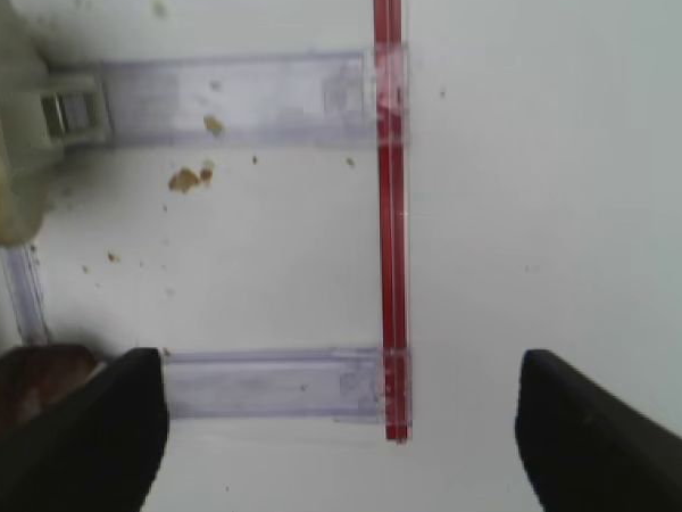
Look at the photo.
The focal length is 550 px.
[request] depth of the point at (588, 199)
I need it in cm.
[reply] around 22.2 cm
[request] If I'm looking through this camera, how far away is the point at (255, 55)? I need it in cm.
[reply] around 20.9 cm
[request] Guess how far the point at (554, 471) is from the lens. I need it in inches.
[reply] around 4.1 in
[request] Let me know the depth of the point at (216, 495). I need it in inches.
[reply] around 11.2 in
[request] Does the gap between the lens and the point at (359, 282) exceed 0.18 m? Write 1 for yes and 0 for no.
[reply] 1
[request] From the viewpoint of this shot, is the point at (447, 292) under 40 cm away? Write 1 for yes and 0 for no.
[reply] 1
